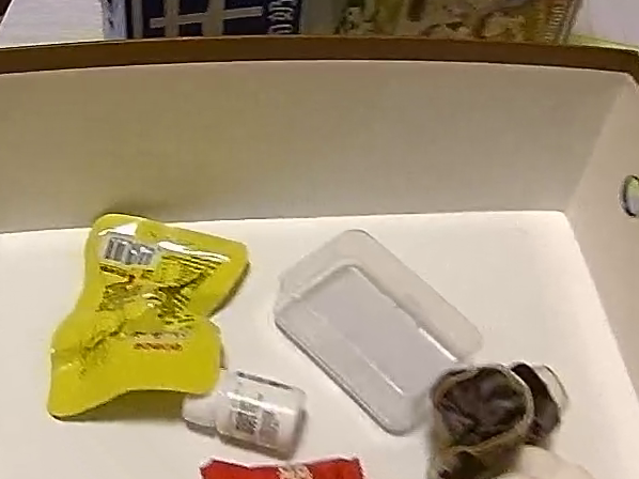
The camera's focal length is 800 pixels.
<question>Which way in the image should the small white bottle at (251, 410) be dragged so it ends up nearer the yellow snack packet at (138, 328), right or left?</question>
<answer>left</answer>
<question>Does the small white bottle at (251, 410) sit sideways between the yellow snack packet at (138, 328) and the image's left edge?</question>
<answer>no</answer>
